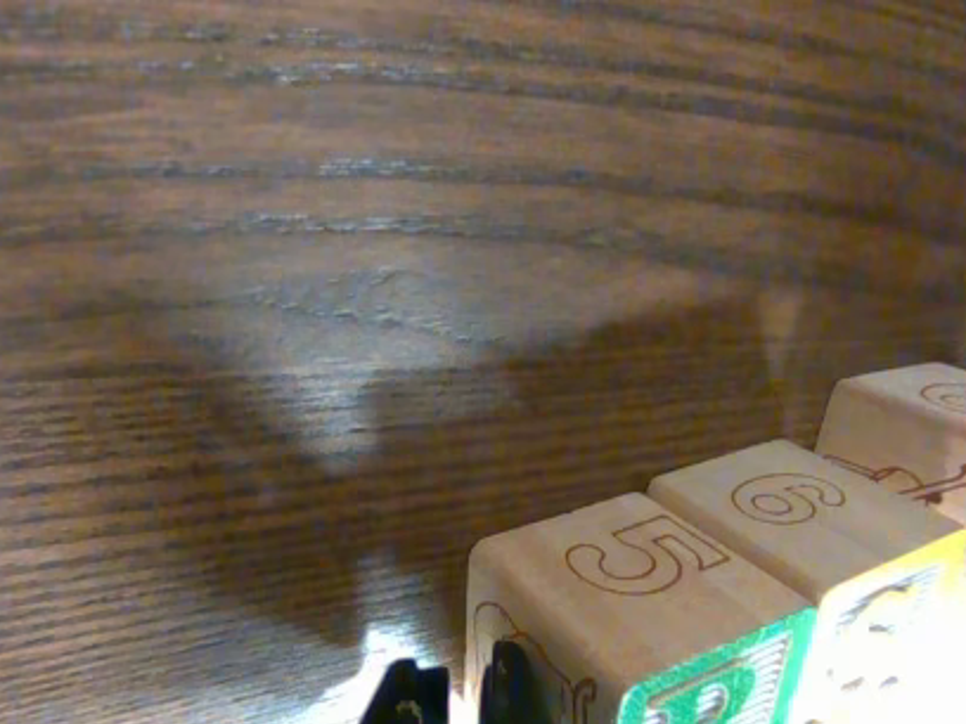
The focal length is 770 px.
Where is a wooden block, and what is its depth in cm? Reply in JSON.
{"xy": [863, 552], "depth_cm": 9.7}
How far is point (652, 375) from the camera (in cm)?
10.6
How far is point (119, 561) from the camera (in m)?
0.080
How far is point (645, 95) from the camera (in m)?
0.089
